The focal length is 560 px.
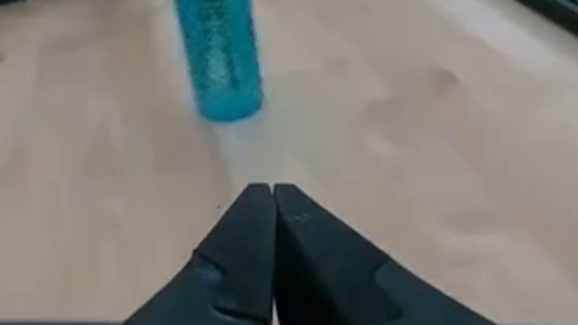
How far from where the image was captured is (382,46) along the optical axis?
0.484 meters

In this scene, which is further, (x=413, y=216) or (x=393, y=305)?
(x=413, y=216)

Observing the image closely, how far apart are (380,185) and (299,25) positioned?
0.226 meters

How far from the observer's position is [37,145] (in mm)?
416

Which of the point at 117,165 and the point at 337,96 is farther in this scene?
the point at 337,96

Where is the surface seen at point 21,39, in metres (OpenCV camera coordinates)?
(-0.287, -0.131, 0.561)

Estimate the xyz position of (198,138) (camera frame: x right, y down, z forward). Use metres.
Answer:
(-0.067, -0.018, 0.406)

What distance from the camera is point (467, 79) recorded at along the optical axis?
43.4 cm

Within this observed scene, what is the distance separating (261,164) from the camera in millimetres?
379

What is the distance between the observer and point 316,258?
76 mm

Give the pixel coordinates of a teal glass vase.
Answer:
(219, 35)

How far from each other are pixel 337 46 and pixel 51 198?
269 mm

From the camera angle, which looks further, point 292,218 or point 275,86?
point 275,86

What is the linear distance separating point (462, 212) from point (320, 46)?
8.54 inches

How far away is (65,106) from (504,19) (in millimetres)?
384

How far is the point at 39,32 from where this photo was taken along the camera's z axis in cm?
57.2

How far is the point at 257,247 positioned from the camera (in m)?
0.077

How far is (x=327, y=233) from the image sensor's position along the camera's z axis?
8.3 centimetres
